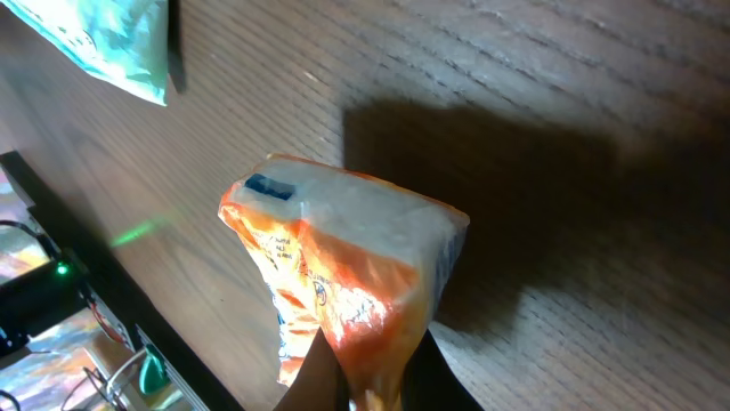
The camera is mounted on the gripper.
camera depth of the crinkled orange packet located at (341, 274) (cm):
7
camera depth of point (240, 133) (cm):
13
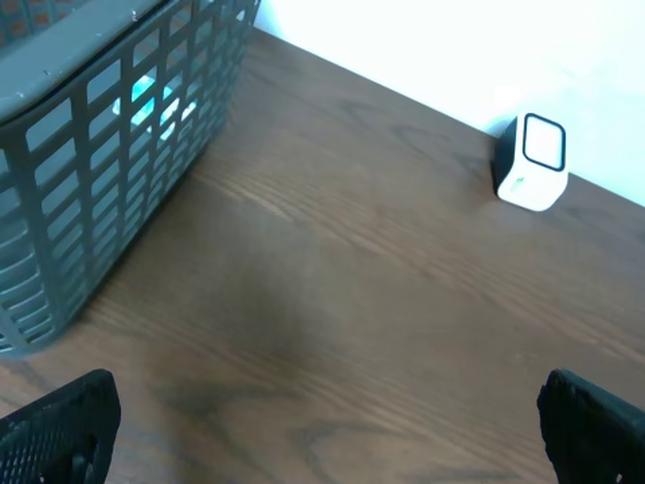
camera depth of the plain white wall located at (432, 39) (cm):
64
camera depth of point (62, 273) (cm):
28
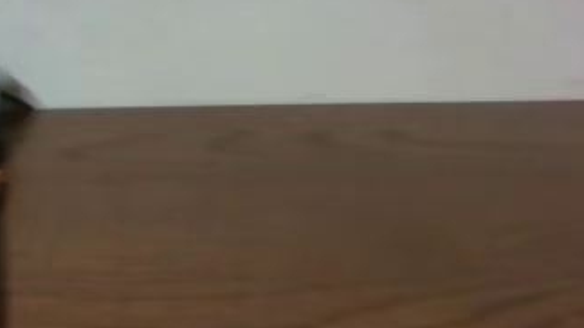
camera depth of point (285, 271) (cm):
38
camera depth of point (24, 72) (cm):
57
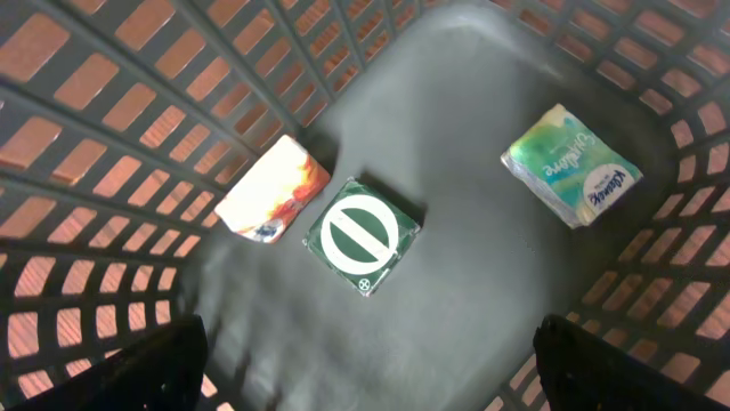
camera depth of point (686, 25) (cm):
20
camera depth of the tissue pack located at (570, 166) (cm):
24
